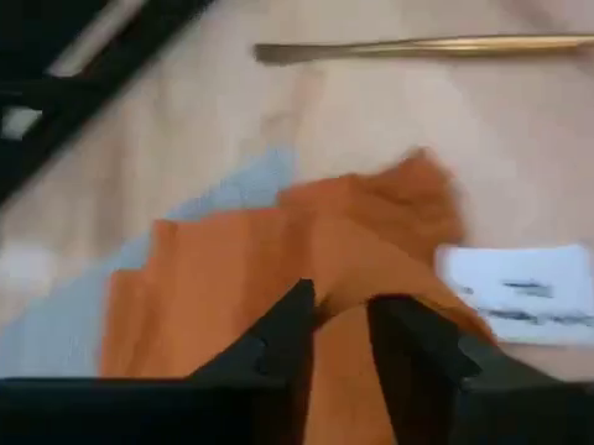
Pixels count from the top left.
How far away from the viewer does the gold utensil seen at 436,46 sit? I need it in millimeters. Roughly 201 millimeters
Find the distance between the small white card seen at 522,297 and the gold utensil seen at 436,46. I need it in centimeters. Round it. Roughly 13 centimeters
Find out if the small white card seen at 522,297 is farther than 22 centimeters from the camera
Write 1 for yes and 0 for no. 0
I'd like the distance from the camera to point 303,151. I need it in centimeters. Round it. Roughly 23 centimeters
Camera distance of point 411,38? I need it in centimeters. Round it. Roughly 21 centimeters
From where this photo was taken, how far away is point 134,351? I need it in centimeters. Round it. Roughly 24 centimeters
